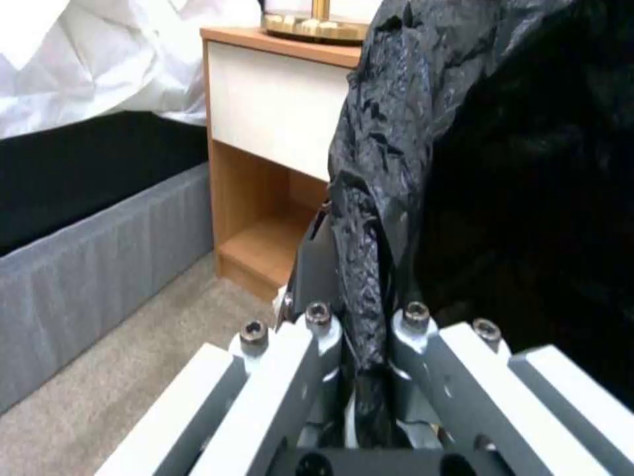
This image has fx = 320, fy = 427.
The point at (478, 389) to the point at (144, 363), how far in centimetres? Just the number.
Answer: 66.5
The point at (144, 118) to the point at (126, 343), how far in centimetres? Just the number.
Answer: 34.1
The point at (230, 170) to the point at (125, 114), how far in centimetres? Just the number.
Answer: 22.8
Can you tell how far the point at (144, 118) is from the camera in centimetres? Just the number.
Answer: 65.3
Do you think the point at (45, 116) or the point at (125, 114) is closer to the camera?
Answer: point at (45, 116)
